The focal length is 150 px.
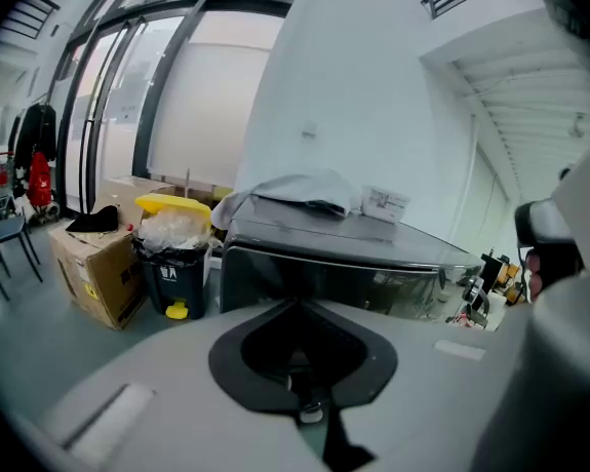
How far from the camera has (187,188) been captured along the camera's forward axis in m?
0.88

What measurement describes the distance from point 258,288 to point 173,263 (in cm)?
69.9

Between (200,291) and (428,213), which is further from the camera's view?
(428,213)

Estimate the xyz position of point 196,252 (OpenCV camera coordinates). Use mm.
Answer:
(-436, 81, 622)

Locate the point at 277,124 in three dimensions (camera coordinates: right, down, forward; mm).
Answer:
(-102, -647, 770)

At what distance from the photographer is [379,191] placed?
40.6 centimetres

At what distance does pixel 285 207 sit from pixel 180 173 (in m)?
1.31

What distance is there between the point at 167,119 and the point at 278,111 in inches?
37.81

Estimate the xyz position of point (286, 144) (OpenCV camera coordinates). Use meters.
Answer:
(-0.049, -0.542, 0.823)

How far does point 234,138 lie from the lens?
1002 mm

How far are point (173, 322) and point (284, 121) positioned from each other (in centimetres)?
135.0

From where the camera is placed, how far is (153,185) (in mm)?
762

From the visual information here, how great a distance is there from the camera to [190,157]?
1003 mm

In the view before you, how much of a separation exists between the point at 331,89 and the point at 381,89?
40.1cm

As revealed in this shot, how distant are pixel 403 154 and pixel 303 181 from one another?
3.842ft

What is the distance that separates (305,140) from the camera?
2.720ft

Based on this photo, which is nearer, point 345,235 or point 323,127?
point 345,235

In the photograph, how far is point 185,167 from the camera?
3.374ft

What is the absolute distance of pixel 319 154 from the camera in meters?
0.87

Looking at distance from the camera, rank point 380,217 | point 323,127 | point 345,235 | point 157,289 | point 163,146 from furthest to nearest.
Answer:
point 163,146 → point 323,127 → point 157,289 → point 380,217 → point 345,235

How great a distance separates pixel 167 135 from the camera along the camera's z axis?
88.7 cm

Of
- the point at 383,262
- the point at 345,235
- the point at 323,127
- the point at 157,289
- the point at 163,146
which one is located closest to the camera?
the point at 383,262

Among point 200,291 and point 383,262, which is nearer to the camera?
point 383,262
